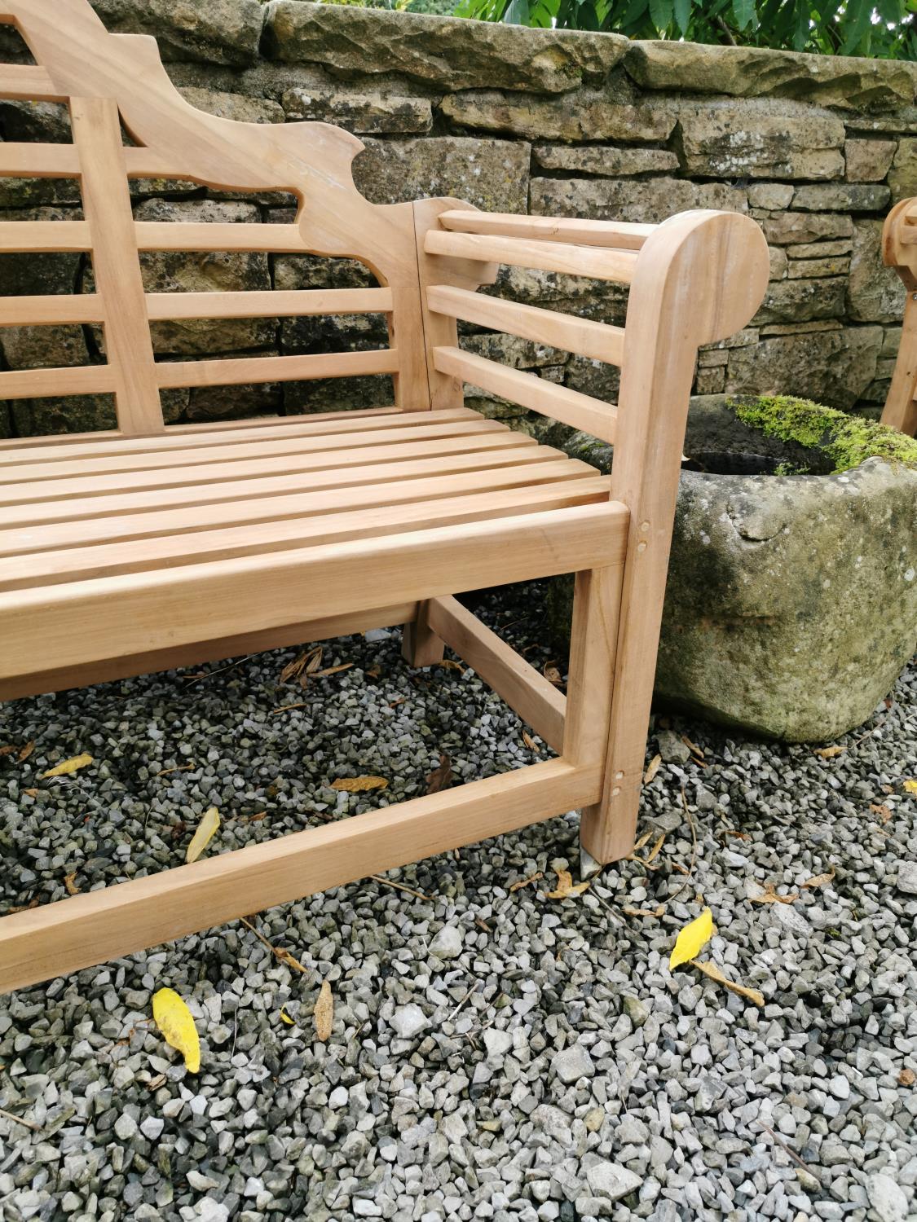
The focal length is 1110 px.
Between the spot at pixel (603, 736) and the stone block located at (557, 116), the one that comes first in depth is the spot at pixel (603, 736).
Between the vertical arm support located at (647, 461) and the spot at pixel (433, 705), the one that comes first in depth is the vertical arm support located at (647, 461).
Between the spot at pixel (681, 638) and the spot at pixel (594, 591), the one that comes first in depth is the spot at pixel (594, 591).
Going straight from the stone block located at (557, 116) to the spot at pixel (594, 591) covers 2.9 feet.
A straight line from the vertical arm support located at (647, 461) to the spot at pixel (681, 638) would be 1.3 feet long.
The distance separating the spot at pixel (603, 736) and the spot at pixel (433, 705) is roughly 1.5 feet.
